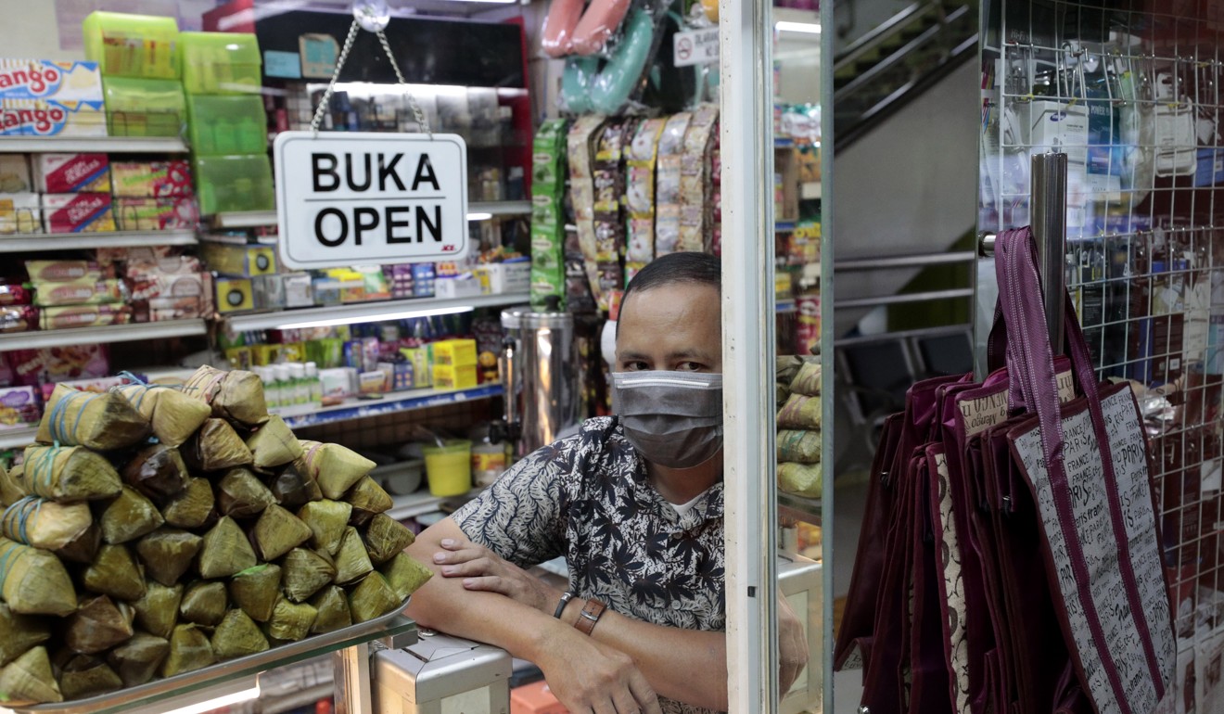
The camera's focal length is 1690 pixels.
1. Estimate how far the leaf-wrapped rice parcel @ (x=91, y=420) lies from the spot at (x=1128, y=290) in the physical scene. Give it in m.
1.21
2. How far away from the viewer does the leaf-wrapped rice parcel @ (x=91, y=420) sit, in m?
1.63
3. whether the gray face mask @ (x=669, y=415) is farther from the viewer than the stacked plastic storage box @ (x=225, y=121)
no
4. Is the green plastic container @ (x=133, y=44) in excess of 3 meters from the lens?
yes
5. Tell me the distance between the camera and the spot at (x=1128, y=290). Give it in m.
2.04
